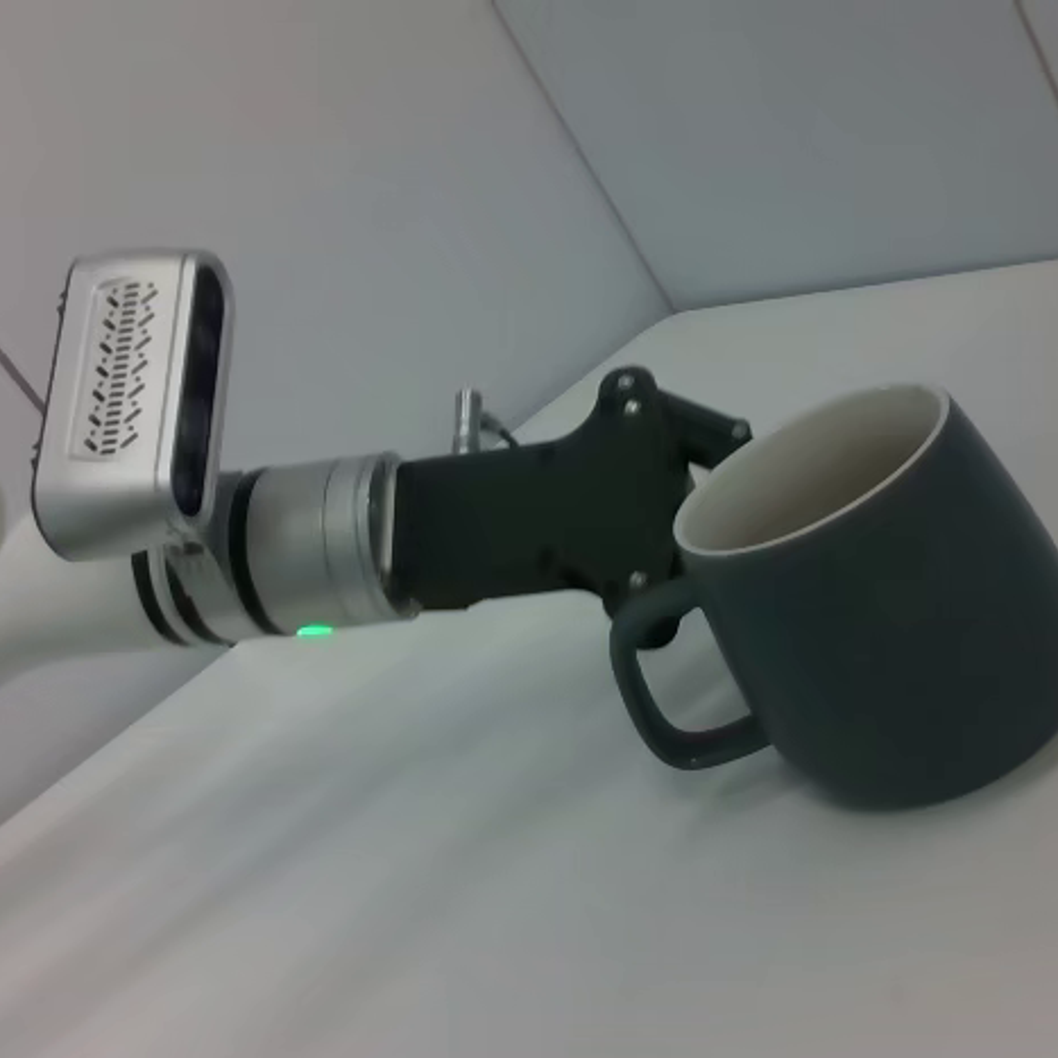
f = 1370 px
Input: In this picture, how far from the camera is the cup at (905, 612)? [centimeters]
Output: About 34.0 cm.
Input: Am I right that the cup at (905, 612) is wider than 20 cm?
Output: Nope.
